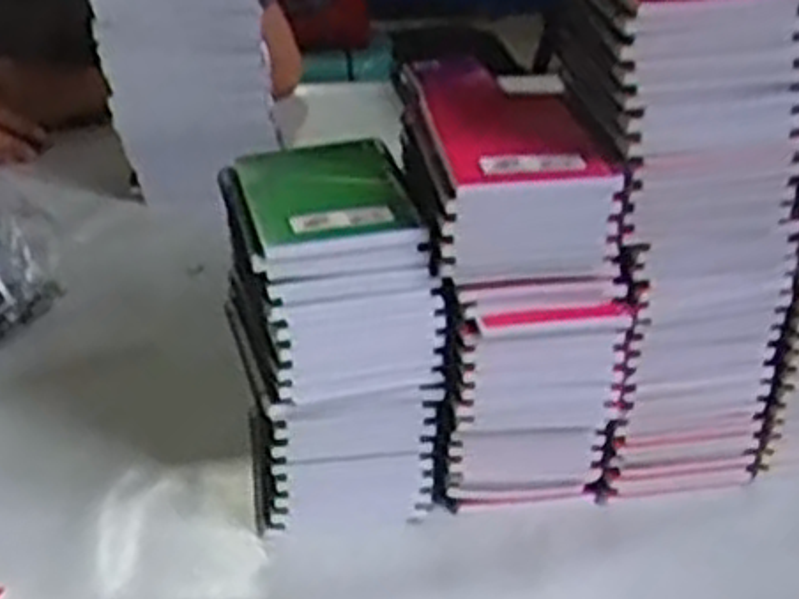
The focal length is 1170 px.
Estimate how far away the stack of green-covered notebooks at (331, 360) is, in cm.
65.8
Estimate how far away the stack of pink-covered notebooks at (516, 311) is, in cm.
67.2
